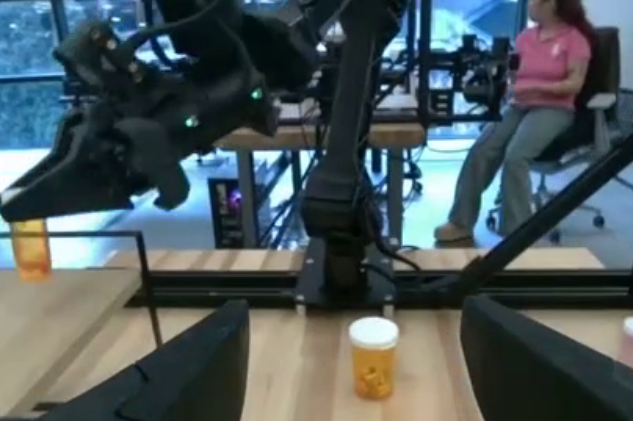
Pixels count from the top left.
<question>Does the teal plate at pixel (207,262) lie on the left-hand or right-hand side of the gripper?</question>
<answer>Not in view.</answer>
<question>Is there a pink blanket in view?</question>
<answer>Nope.</answer>
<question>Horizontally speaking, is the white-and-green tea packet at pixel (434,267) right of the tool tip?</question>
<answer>Not in view.</answer>
<question>Is an upright orange bottle in the frame?</question>
<answer>Yep.</answer>
